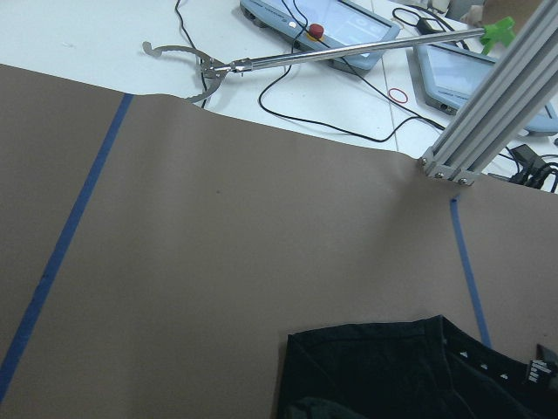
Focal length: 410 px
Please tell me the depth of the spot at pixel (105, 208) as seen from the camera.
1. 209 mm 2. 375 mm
2.
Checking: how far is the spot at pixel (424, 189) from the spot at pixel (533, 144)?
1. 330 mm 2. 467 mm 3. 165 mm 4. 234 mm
2.
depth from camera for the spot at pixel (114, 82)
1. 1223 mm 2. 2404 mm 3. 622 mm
3.
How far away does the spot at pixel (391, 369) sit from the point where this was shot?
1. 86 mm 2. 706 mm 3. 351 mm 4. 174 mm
3.
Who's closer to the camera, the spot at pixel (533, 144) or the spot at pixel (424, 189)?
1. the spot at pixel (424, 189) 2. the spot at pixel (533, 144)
1.
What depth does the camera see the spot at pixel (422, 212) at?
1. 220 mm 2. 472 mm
2.
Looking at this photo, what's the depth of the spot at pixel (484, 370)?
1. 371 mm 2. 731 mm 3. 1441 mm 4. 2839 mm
1.
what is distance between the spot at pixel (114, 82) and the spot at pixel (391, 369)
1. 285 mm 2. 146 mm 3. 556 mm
3.
